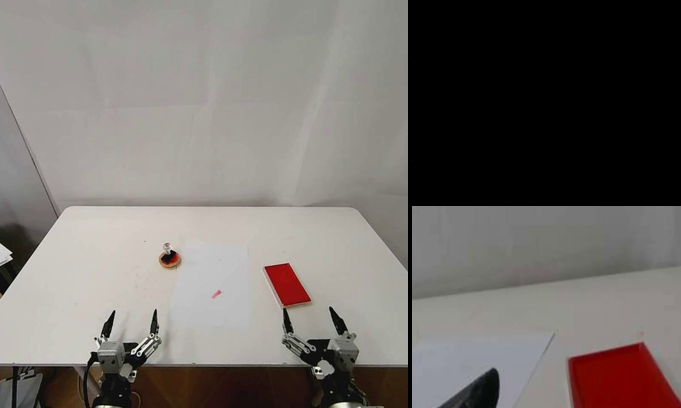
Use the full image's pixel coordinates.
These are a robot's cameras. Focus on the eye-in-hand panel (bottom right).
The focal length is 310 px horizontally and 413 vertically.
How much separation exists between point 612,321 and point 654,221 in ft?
0.73

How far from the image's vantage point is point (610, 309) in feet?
1.39

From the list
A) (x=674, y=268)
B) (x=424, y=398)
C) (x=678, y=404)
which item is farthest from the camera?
(x=674, y=268)

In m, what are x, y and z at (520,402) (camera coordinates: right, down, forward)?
(-0.023, 0.066, 0.288)

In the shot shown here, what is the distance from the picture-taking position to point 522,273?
2.010 feet

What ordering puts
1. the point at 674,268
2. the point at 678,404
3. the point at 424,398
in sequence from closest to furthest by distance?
the point at 678,404 < the point at 424,398 < the point at 674,268

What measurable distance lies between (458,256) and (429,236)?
6.0 centimetres

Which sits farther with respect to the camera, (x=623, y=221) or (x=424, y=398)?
(x=623, y=221)

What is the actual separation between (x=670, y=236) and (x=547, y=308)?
0.832 feet

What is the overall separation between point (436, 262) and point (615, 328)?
16.11 inches

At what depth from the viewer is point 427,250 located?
0.64 meters

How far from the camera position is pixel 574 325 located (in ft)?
1.32

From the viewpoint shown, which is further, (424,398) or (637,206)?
(637,206)

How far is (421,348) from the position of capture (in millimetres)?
434

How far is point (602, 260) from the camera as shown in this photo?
0.57m

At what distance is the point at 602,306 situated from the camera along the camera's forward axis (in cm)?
44.3

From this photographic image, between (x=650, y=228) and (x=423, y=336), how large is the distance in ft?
1.29

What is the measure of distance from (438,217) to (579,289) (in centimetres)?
29.2

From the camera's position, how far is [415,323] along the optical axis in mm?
529

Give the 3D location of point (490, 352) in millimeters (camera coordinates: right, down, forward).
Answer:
(-65, 42, 387)

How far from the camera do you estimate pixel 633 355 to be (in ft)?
0.95

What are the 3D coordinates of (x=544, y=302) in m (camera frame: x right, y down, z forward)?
(-0.001, -0.005, 0.499)

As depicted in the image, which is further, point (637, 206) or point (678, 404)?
point (637, 206)
